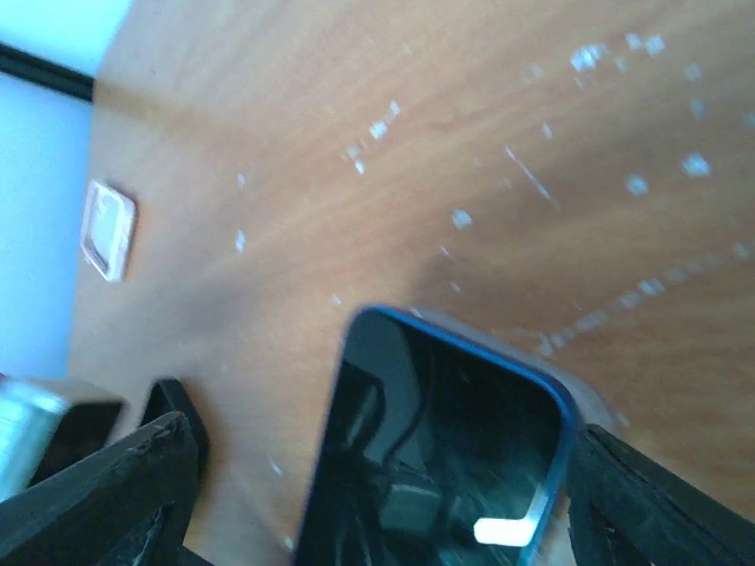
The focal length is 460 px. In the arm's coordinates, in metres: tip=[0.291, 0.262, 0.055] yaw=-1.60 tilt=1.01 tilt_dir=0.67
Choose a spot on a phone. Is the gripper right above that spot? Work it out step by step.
Phone: at (437, 436)
Spot straight below the gripper: (463, 429)
Offset right in the picture ~ -0.009 m
Offset up in the picture ~ -0.002 m
Picture right, in the arm's axes = (cos(yaw), sin(yaw)) = (cos(-1.60), sin(-1.60)) = (-0.029, -1.000)
Picture up, in the arm's axes = (-sin(yaw), cos(yaw)) = (1.000, -0.029)
Move = offset right * picture right + offset up * picture up = -0.009 * (-0.029, -1.000) + (-0.002) * (1.000, -0.029) = (-0.002, 0.009) m
New position = tip + move = (0.291, 0.262) + (-0.002, 0.009) = (0.289, 0.271) m
Distance to move = sqrt((-0.002)**2 + 0.009**2) = 0.009 m
Lined up (within 0.02 m)? 0.009 < 0.02, so yes
